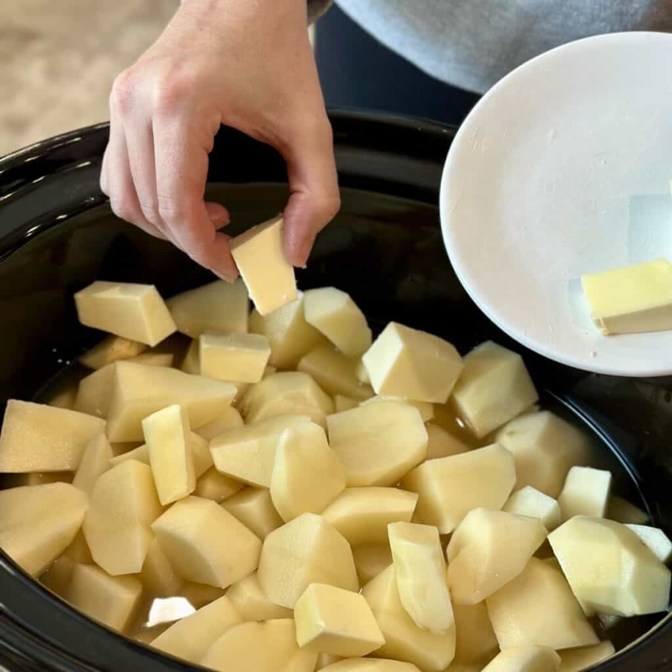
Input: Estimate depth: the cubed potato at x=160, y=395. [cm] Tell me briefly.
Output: Its depth is about 59.0 centimetres.
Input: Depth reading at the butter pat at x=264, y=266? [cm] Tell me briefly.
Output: 55.3 centimetres or so.
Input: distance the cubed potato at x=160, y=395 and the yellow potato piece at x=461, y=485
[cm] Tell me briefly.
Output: Around 14.8 centimetres.
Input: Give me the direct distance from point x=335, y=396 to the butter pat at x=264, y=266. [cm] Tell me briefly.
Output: It comes to 10.8 centimetres.
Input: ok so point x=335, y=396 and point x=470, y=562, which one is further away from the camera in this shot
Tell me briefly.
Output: It would be point x=335, y=396.
